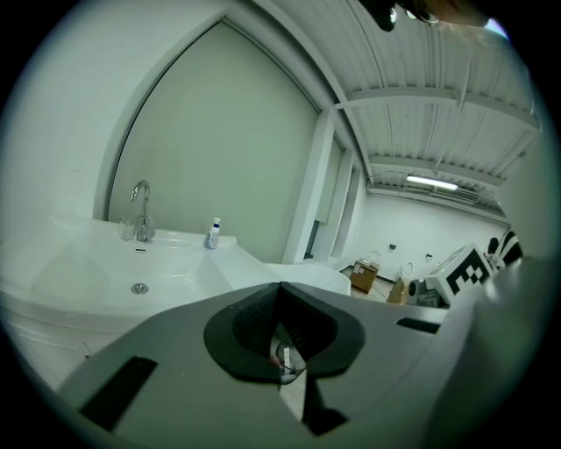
Prompt: Which object, the spot at (318, 226) or the spot at (337, 249), has more distance to the camera?
Response: the spot at (337, 249)

Prompt: The spot at (260, 168) is how far from the camera? (in feet) A rough figure will do.
Response: 3 ft

Prompt: How far is the spot at (302, 107) from where the picture was taken? (in feet) A rough figure will do.
Response: 4 ft

Prompt: What is the depth separation between the spot at (159, 274) and the spot at (398, 209), the farther of the two? (in feet) A rough figure will do.
Response: 8 ft

Prompt: What's the depth to the spot at (344, 161)? (in feet) A rough figure will do.
Response: 7 ft

